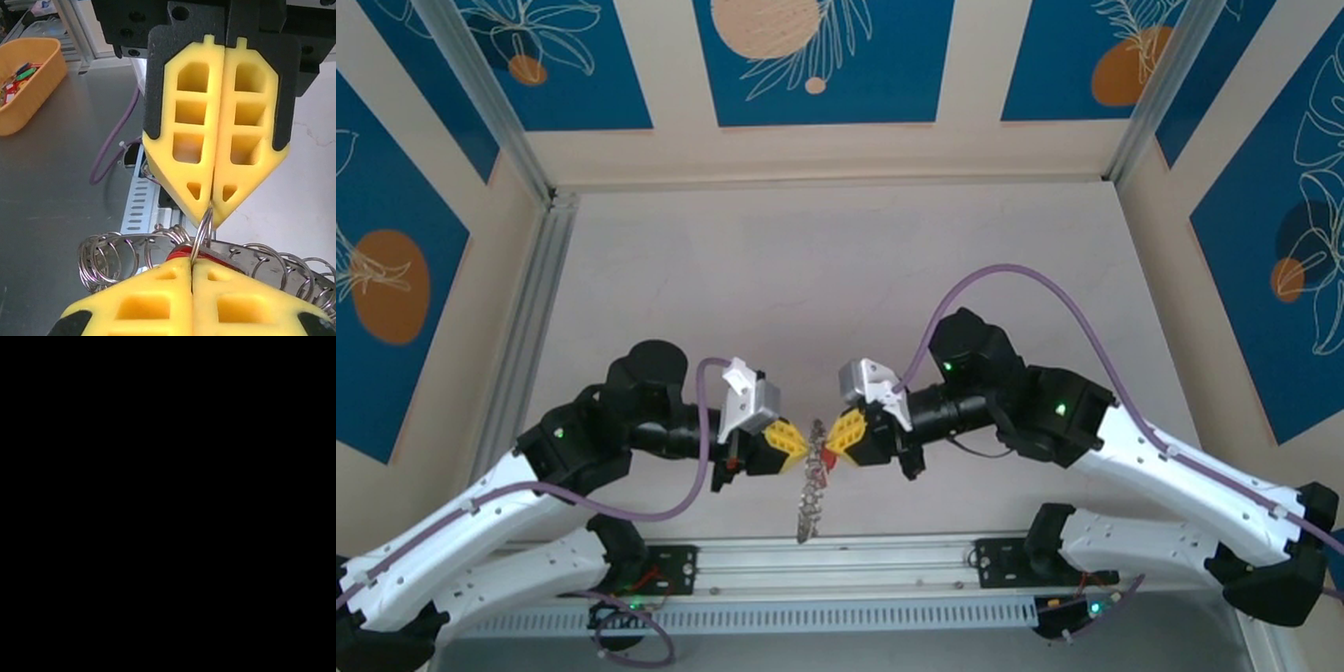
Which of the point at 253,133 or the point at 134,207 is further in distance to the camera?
the point at 134,207

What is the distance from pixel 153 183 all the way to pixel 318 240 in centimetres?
23.7

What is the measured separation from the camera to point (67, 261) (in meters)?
0.442

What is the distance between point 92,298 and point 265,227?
0.369 metres

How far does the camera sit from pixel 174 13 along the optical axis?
0.115 meters

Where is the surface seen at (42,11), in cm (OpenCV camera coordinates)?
(-35.2, -43.9, 92.2)

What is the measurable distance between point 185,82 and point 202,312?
3.05 inches

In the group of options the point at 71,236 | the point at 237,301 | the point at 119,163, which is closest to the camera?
the point at 237,301

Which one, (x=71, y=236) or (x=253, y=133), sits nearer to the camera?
(x=253, y=133)

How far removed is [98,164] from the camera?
0.534 metres

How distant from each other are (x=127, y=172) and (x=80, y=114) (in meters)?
0.186

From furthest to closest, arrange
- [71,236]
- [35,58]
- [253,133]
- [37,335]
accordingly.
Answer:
[35,58], [71,236], [37,335], [253,133]

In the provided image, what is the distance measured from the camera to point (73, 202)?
1.640 feet

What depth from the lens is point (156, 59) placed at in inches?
4.30

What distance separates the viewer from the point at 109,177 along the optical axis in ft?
1.692

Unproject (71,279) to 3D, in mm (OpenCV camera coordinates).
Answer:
(-120, 140, 424)

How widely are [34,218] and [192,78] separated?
17.59 inches

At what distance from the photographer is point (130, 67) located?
69.1 centimetres

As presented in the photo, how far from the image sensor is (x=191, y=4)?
0.370 feet

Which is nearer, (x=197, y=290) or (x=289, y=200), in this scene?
(x=197, y=290)

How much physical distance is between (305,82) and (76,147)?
1.556ft

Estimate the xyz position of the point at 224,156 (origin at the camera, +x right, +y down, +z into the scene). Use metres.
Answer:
(0.019, -0.004, 0.110)

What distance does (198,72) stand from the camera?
0.370 feet
